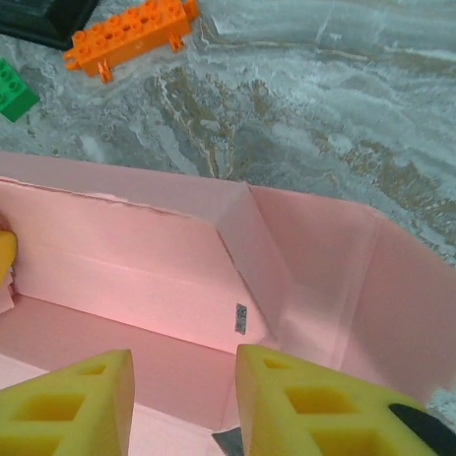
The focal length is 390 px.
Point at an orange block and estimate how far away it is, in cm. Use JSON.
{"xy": [156, 23], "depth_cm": 30.5}
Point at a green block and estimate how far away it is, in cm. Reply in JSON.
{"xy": [0, 82], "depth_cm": 33.1}
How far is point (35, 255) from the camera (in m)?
0.215
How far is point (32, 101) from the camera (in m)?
0.338
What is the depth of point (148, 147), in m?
0.301
